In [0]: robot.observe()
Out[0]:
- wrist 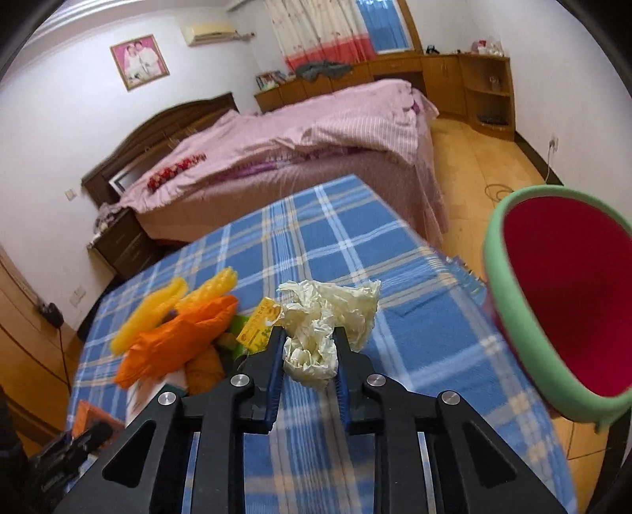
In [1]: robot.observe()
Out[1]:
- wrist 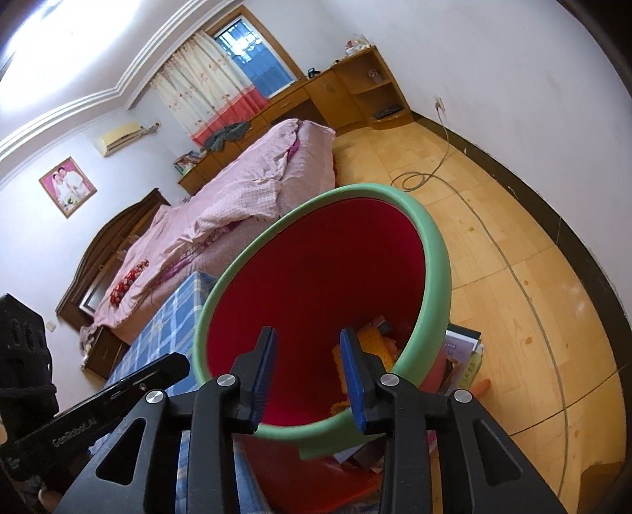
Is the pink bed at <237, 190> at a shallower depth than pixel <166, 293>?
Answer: Yes
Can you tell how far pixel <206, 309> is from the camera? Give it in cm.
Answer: 25 centimetres
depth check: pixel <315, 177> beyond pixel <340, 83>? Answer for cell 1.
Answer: No
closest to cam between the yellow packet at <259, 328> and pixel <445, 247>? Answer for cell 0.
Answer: The yellow packet at <259, 328>
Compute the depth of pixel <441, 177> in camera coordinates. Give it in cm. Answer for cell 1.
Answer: 110 centimetres
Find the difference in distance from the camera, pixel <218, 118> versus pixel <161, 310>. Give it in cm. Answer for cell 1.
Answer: 233 centimetres
